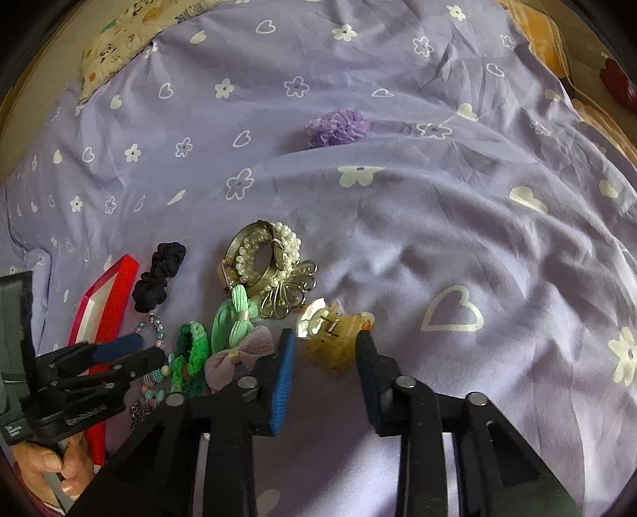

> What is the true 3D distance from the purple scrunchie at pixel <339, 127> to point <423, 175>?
They're about 12.6 centimetres apart.
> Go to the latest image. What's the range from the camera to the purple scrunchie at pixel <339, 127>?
Looks like 24.0 centimetres.
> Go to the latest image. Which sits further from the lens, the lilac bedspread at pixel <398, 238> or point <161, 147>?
It's point <161, 147>.
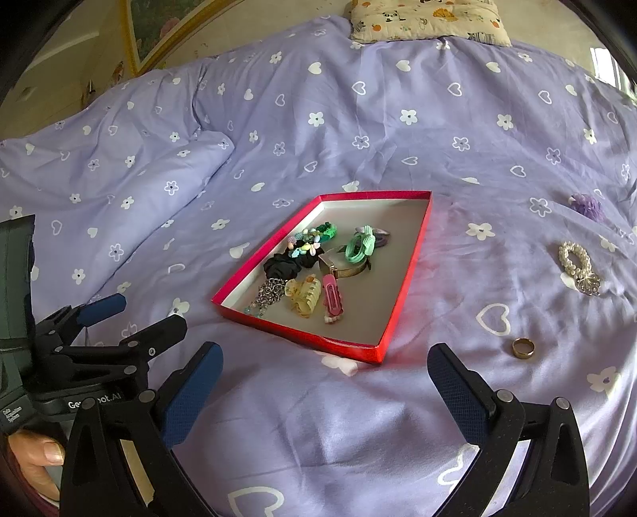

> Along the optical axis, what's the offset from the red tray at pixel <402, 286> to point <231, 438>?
About -7.8 centimetres.
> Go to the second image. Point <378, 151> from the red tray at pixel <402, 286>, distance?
Straight line: 43.6 centimetres.
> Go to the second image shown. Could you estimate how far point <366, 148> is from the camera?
About 53.1 centimetres from the camera.
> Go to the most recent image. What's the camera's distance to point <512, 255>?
The depth is 23.4 centimetres.
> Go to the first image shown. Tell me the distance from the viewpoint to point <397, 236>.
Looks like 16.2 centimetres.
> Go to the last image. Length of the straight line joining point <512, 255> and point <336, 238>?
Roughly 24.6 centimetres in a straight line.
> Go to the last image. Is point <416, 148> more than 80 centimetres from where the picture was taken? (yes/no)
No
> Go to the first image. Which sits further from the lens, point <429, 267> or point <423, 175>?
Point <423, 175>, it's more distant.
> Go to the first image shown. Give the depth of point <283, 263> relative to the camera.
Looks like 17.3 centimetres.
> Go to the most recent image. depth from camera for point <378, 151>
It's roughly 51.7 centimetres from the lens.
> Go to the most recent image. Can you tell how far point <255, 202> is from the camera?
Estimated at 52.0 centimetres.
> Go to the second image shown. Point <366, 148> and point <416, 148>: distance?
Straight line: 12.1 centimetres.
